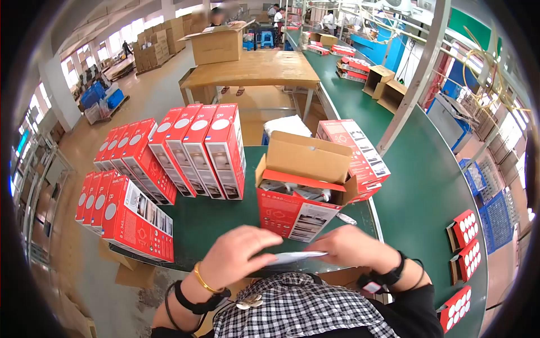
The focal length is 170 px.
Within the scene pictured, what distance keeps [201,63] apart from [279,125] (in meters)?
1.250

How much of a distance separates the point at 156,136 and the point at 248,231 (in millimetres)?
409

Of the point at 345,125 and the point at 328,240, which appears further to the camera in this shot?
the point at 345,125

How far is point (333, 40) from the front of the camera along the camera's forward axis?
83.78 inches

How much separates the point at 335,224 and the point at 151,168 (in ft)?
2.319

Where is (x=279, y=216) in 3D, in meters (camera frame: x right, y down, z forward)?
(0.008, 0.122, 0.440)

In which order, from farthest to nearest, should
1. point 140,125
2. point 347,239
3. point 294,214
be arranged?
point 140,125, point 294,214, point 347,239

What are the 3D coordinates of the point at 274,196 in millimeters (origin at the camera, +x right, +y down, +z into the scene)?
(-3, 57, 359)

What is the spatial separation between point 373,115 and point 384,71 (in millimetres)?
462

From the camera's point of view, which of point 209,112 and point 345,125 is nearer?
point 209,112

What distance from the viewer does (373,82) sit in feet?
3.975

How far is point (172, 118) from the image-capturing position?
47.5cm

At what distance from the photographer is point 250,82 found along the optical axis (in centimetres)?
133.9

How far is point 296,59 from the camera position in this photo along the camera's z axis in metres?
1.630

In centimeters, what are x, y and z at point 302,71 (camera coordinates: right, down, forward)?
(24.9, -92.2, 142.4)

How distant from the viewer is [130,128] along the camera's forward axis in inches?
17.46

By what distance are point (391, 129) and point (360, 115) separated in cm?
98.0

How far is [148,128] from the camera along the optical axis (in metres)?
0.449

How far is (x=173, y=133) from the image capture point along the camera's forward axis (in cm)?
43.1

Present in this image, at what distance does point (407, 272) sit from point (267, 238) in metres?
0.277

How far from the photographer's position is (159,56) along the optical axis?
3.517m

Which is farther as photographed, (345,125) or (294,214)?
(345,125)

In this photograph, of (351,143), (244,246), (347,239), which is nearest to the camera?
(244,246)
